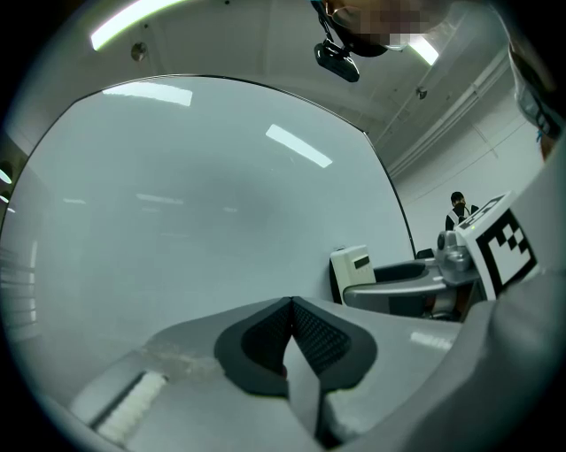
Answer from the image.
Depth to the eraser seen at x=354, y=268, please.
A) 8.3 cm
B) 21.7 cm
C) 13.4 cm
C)

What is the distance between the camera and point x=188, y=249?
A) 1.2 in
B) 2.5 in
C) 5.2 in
C)

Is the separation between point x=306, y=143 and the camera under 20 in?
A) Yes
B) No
A)

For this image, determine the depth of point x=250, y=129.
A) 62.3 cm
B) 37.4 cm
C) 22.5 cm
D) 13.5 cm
C)

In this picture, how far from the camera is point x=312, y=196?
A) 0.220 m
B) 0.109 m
A)

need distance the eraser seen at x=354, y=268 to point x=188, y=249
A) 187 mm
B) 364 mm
A)

